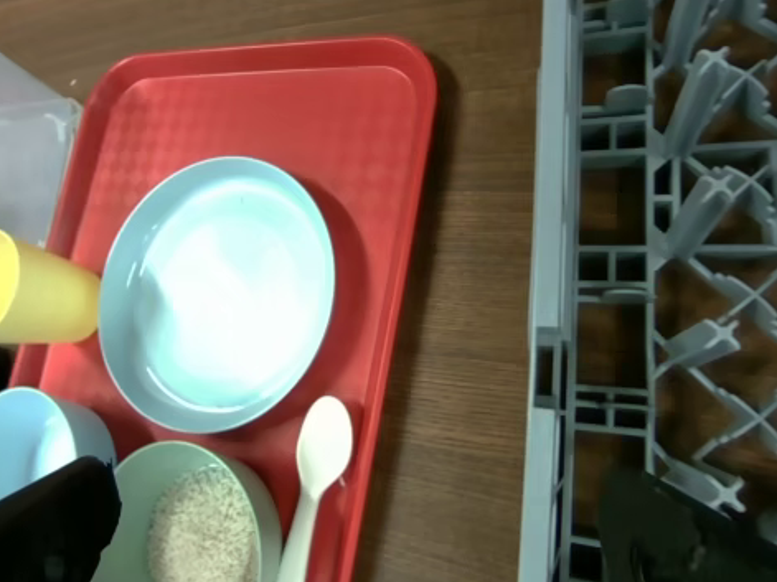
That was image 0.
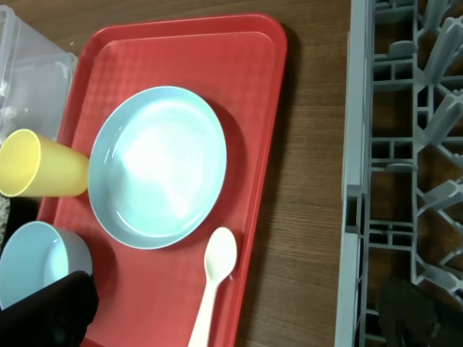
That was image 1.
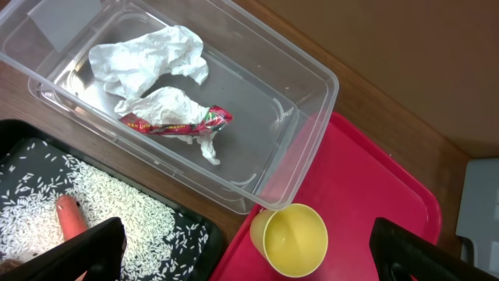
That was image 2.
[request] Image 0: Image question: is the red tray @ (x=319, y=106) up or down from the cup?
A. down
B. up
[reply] B.
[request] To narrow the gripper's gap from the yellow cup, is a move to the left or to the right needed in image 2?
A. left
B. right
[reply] B.
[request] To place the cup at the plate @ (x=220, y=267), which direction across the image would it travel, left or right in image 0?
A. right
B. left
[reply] A.
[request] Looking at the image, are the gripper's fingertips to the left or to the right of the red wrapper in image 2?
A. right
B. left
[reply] A.
